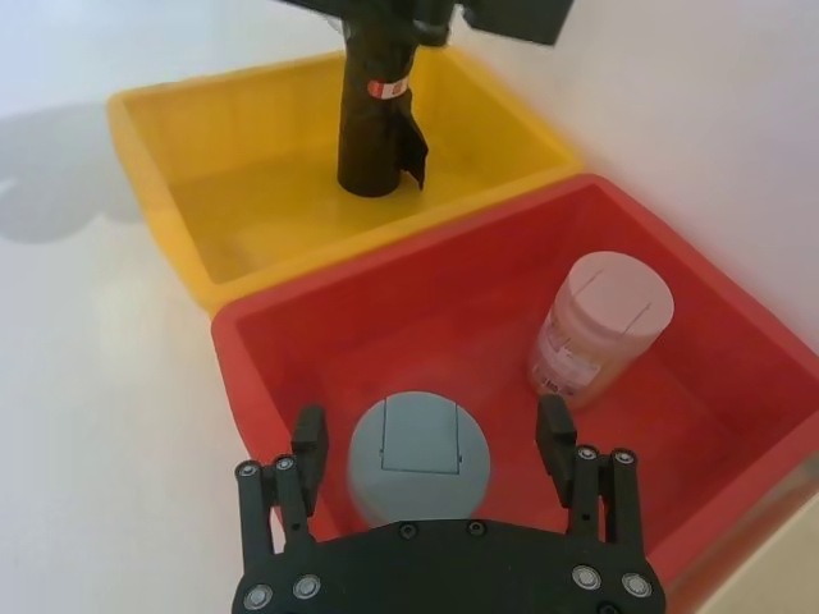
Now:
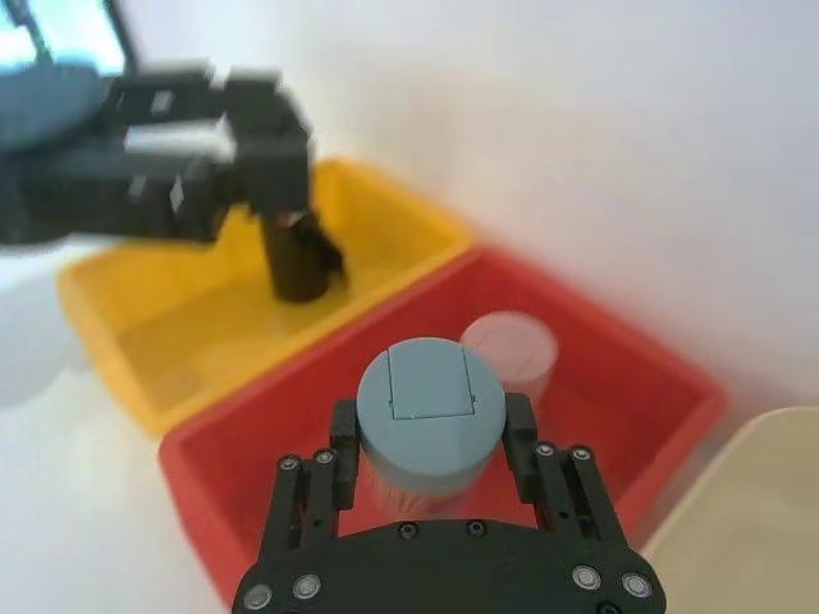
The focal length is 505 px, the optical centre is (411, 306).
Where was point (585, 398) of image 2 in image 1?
[667, 366]
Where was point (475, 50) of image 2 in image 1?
out of view
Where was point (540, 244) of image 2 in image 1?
[661, 186]
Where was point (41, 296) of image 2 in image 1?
[82, 125]
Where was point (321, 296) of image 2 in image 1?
[389, 194]
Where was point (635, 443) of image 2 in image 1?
[714, 426]
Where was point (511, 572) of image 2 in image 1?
on the gripper
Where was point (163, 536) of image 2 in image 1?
[192, 414]
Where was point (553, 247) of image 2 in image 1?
[677, 192]
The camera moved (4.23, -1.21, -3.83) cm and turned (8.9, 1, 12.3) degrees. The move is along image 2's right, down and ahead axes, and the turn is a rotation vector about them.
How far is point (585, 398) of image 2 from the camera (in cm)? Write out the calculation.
Match in image 1: (667, 366)
Lens distortion: small
Corrected for the turn = (667, 366) rotated by (-8.9, -1, -12.3) degrees = (677, 389)
Shift in x = 677 − 585 = 92 px
Pixels from centre = 677 − 411 = 266 px
Depth = (focal length × move right − pixels from centre × move ahead) ÷ shift = (505 × 4.23 − 266 × (-3.83)) ÷ 92 = (2136.15 − (-1018.78)) ÷ 92 = 3154.93 ÷ 92 = 34.3 cm
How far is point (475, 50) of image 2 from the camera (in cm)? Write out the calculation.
Match in image 1: out of view, so can't triangulate
Estimated depth ≈ 31.6 cm
